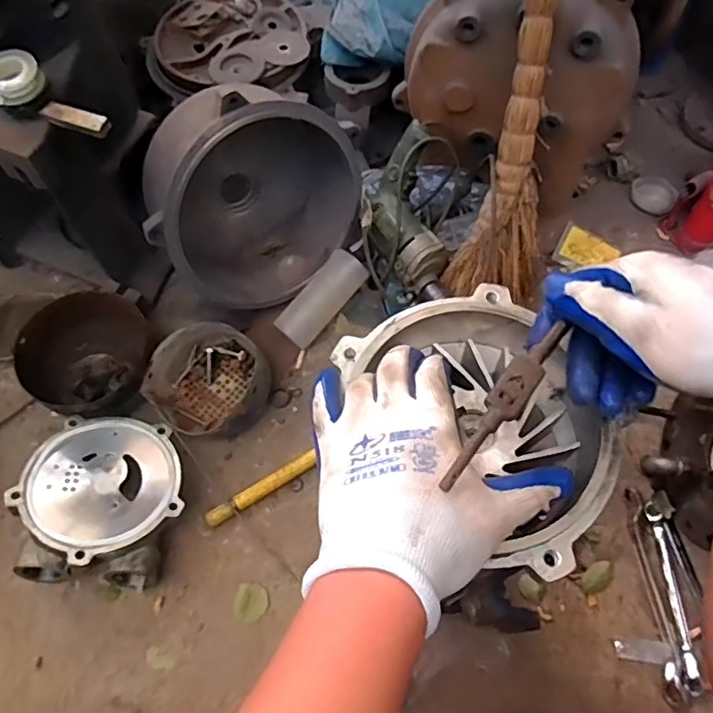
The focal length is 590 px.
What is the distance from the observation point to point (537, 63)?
74.1 centimetres

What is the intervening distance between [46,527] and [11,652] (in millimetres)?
196

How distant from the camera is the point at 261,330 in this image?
94.4 centimetres

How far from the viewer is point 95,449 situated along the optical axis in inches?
32.04

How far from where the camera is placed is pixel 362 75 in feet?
3.54

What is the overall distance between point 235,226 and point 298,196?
12.4 centimetres

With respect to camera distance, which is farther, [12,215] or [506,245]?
[12,215]

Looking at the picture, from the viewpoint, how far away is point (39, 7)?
66.4 centimetres

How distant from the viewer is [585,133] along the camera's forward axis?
0.89 metres

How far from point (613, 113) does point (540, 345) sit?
68.3 centimetres

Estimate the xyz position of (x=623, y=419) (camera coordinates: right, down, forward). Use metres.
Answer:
(0.185, 0.044, 0.405)

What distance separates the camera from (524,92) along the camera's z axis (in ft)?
2.49

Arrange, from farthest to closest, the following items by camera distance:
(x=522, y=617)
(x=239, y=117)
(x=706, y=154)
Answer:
1. (x=706, y=154)
2. (x=239, y=117)
3. (x=522, y=617)

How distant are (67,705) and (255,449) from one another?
0.40m

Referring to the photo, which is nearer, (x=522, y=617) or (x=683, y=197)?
(x=522, y=617)

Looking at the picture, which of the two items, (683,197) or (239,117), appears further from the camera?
(683,197)

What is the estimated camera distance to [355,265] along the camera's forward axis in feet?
2.96

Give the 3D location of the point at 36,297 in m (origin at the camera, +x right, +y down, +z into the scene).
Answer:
(-0.541, -0.099, 0.990)

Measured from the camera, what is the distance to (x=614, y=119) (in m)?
0.89

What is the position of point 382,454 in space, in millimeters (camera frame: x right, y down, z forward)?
(16, 60, 356)

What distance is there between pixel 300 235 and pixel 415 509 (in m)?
0.79

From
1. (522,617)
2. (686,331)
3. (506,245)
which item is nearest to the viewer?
(686,331)

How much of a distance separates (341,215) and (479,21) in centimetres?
37.5
